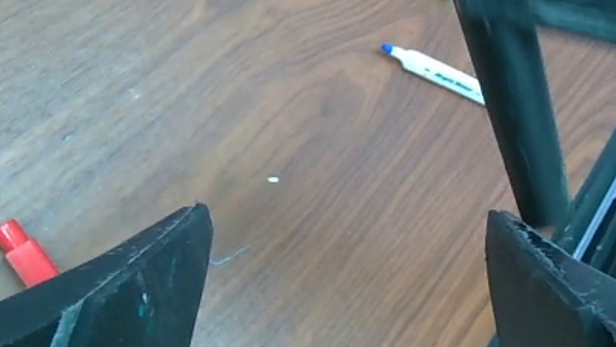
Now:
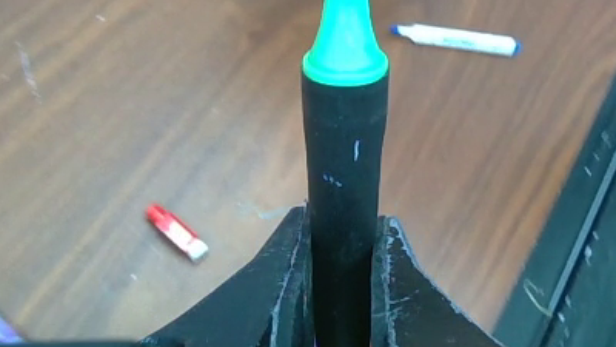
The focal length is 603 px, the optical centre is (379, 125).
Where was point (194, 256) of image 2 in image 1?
hidden
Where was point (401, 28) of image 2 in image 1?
[394, 48]
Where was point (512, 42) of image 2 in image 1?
hidden
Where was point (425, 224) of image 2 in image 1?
[371, 307]
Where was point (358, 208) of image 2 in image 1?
moved
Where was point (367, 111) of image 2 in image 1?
moved
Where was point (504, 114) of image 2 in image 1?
[481, 184]
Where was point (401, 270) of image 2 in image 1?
on the gripper
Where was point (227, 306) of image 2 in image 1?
on the gripper
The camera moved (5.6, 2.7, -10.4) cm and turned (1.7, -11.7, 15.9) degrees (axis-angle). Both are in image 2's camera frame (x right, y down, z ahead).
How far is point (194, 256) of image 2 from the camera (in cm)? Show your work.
In image 1: hidden, so can't triangulate
Estimated depth: about 34.8 cm
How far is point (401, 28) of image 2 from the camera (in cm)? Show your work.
In image 1: (394, 48)
Lens distortion: small
With the camera's turn undone = (394, 48) rotated by (-1.7, 11.7, -15.9) degrees = (498, 46)
Parallax in x = 498 - 401 = 97 px
Pixels from centre = 498 - 379 = 119 px
Depth = (focal length * move right - pixels from centre * move ahead) / parallax = (603 * 5.6 - 119 * (-10.4)) / 97 = (3376.8 - (-1237.6)) / 97 = 4614.4 / 97 = 47.6 cm
